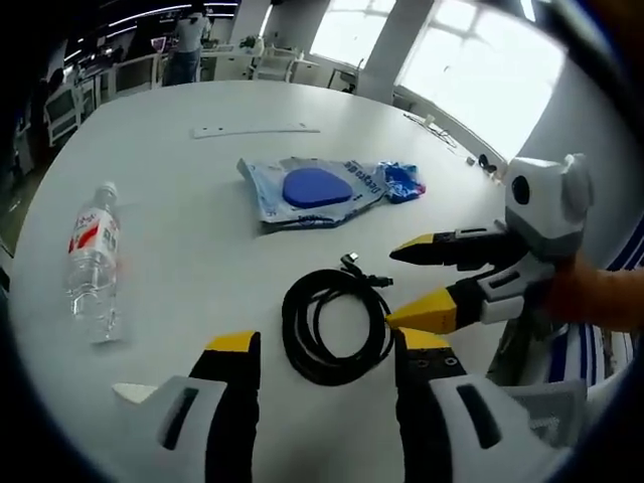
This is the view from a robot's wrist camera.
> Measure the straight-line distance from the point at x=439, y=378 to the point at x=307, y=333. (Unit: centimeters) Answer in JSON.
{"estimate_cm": 12.4}
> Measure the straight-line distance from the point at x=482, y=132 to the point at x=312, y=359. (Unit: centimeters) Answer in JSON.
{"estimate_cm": 249.3}
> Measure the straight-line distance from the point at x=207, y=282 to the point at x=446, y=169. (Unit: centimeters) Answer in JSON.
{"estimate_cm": 77.3}
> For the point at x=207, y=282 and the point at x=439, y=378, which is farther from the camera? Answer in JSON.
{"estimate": "point at x=207, y=282"}
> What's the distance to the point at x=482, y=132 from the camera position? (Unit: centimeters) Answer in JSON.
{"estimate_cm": 157.2}
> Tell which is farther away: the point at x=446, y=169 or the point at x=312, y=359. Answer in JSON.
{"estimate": "point at x=446, y=169"}
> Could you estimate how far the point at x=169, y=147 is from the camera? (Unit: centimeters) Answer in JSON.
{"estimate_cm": 27.0}
